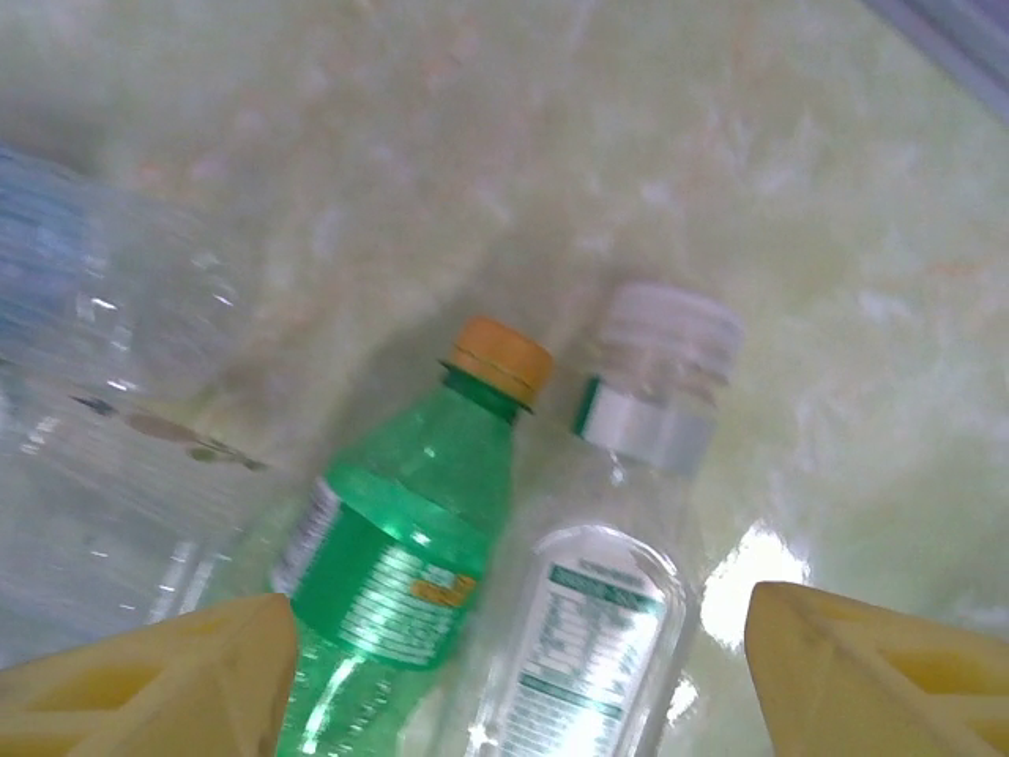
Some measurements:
The length of the orange cap is about 3 centimetres.
distance from the orange cap at <492, 350> to the barcode at <323, 508> is roughly 6 centimetres
